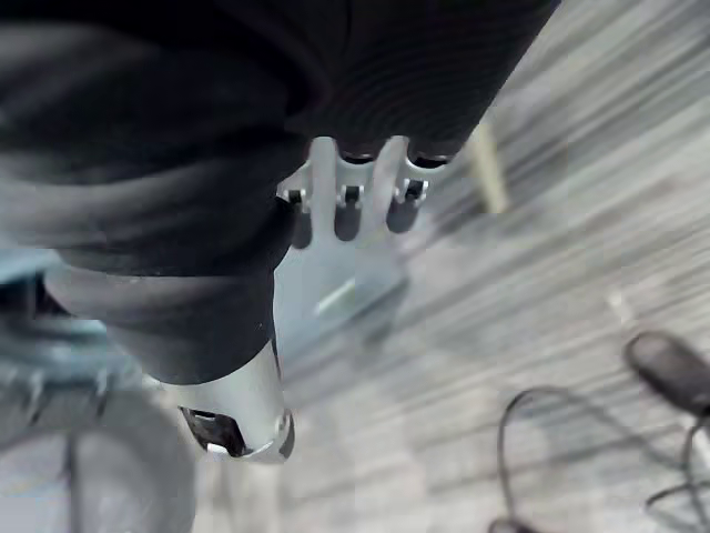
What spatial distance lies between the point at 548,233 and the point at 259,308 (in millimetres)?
613

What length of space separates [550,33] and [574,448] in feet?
2.283

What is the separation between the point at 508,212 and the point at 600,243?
0.479 ft

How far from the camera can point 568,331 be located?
1.749ft

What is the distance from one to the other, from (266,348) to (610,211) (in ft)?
2.046

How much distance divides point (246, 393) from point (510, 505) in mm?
665

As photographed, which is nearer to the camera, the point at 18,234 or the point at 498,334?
the point at 18,234

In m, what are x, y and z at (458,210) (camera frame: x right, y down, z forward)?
(0.221, -0.136, 0.651)

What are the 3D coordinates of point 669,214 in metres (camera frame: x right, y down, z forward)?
(0.467, -0.094, 0.474)

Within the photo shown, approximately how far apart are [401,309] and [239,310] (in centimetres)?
66.4

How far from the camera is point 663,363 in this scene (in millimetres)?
464

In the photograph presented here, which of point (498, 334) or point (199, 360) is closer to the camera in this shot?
point (199, 360)

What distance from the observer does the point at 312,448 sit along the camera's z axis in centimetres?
82.8

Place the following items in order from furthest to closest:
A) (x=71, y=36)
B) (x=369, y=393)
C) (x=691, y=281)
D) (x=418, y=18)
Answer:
(x=369, y=393) > (x=691, y=281) > (x=418, y=18) > (x=71, y=36)

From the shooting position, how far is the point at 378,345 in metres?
0.735

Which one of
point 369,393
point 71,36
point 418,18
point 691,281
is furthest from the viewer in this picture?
point 369,393

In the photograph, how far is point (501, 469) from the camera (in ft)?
1.870

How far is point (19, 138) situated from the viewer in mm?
32

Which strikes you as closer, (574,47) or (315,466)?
(574,47)

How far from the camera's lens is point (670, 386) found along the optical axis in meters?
0.458

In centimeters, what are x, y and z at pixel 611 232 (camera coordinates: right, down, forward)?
(40.9, -7.3, 51.0)

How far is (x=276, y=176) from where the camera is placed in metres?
0.055

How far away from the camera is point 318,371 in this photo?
83.7 centimetres
